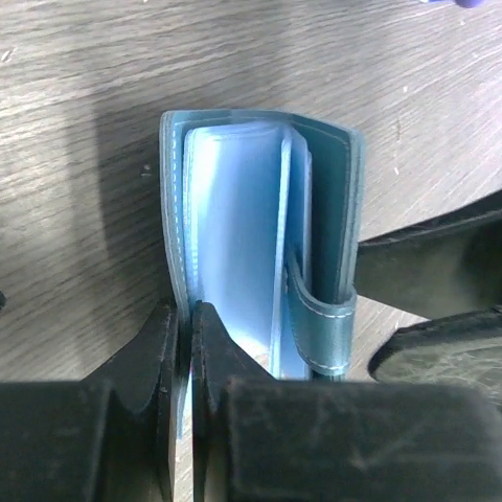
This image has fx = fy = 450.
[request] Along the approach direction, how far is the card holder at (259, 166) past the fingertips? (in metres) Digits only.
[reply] 0.029
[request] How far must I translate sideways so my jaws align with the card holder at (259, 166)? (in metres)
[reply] 0.025 right
